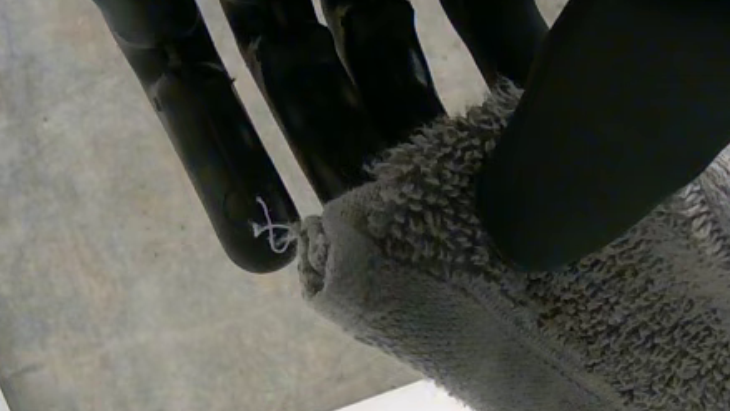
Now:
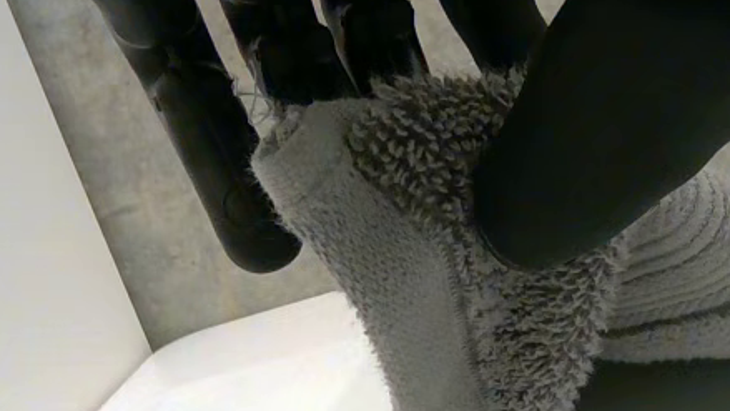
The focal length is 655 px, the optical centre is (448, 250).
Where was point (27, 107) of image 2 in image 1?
out of view
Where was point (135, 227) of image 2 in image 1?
[41, 385]
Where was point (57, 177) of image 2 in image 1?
out of view
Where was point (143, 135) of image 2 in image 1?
[51, 291]
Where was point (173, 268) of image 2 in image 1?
out of view
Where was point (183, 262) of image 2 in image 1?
out of view
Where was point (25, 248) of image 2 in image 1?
out of view
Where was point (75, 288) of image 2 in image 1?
out of view
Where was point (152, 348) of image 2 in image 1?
out of view
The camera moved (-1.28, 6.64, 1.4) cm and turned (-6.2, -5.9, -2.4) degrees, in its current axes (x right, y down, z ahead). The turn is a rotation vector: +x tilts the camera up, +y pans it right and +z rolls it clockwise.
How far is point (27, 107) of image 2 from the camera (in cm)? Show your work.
Match in image 1: out of view, so can't triangulate
Depth ≈ 55.4 cm
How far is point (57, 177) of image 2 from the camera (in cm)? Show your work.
Match in image 1: out of view, so can't triangulate
Depth ≈ 57.0 cm
